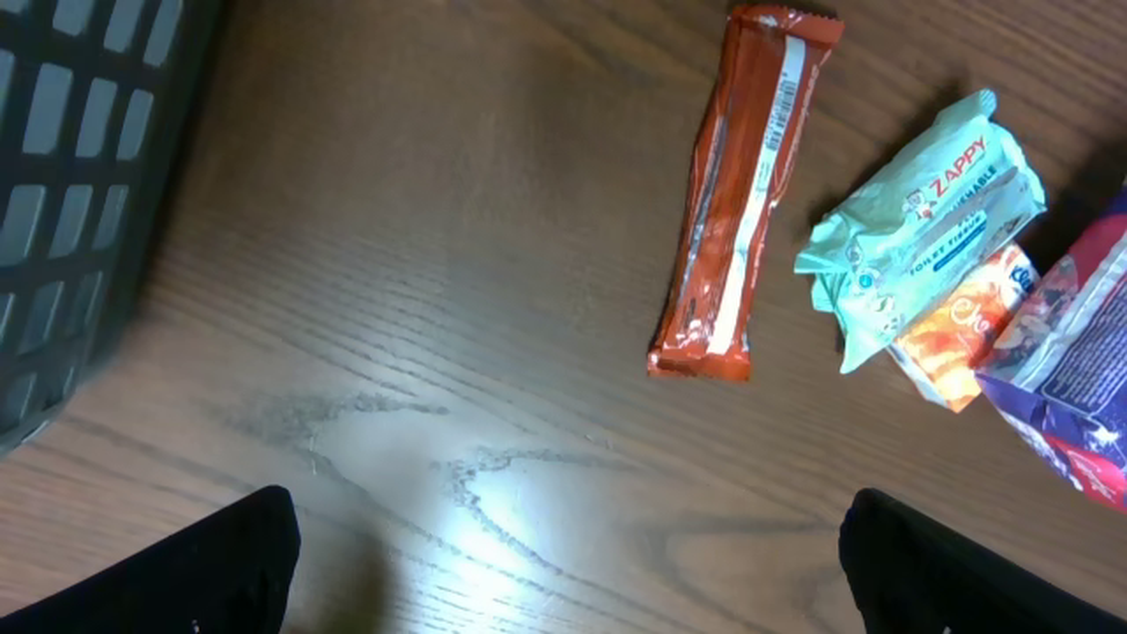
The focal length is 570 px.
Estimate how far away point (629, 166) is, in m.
0.276
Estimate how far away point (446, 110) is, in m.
0.264
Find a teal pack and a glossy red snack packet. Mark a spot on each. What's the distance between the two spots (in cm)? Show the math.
Teal pack: pixel (948, 201), depth ~ 25.3 cm
Glossy red snack packet: pixel (780, 41), depth ~ 25.3 cm
Gap across the image ~ 10.3 cm
Depth gap = 25.3 - 25.3 = 0.0 cm
Total distance = sqrt(gap across the image**2 + depth gap**2) = sqrt(10.3**2 + 0.0**2) = 10.3 cm
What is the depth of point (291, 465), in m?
0.290
